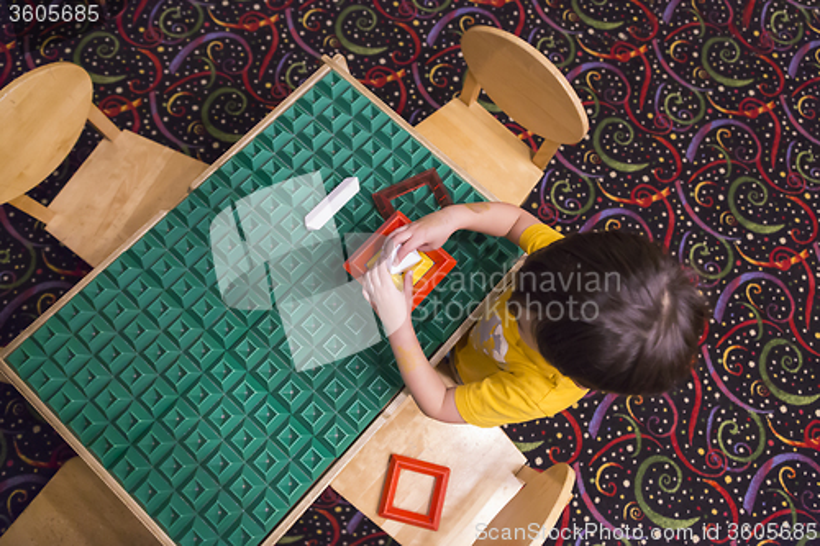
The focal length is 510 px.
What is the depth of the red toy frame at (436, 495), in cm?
122.4
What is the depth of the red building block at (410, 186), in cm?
107.9
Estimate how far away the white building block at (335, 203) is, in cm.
104.8
